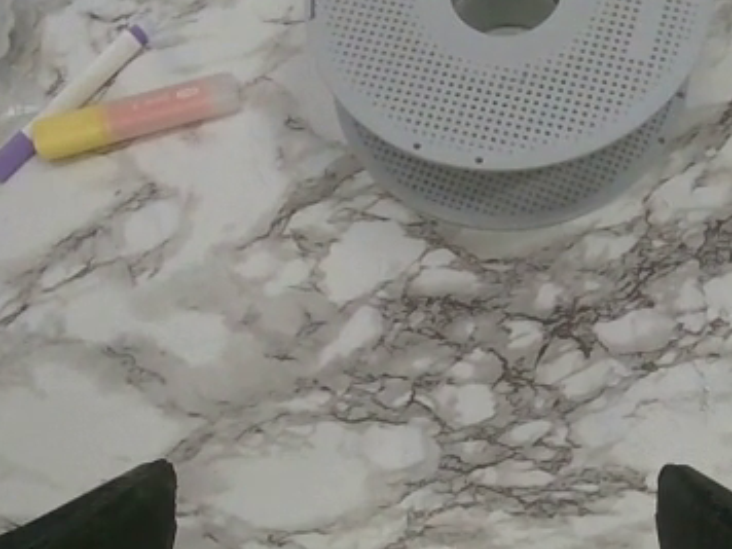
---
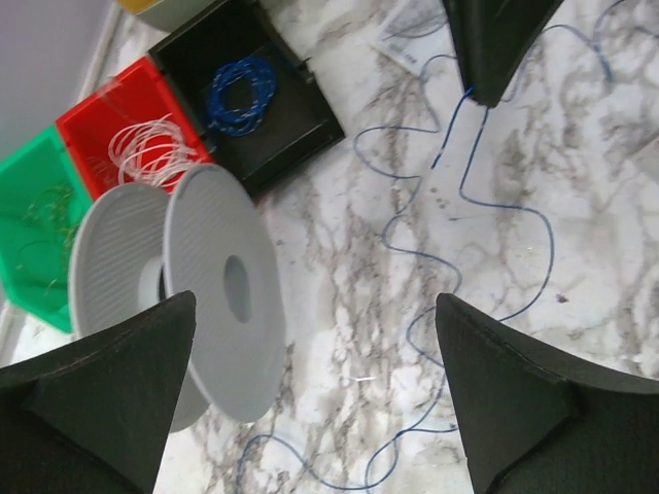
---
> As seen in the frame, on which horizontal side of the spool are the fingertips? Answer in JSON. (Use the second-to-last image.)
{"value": "left"}
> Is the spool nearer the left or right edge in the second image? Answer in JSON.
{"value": "left"}
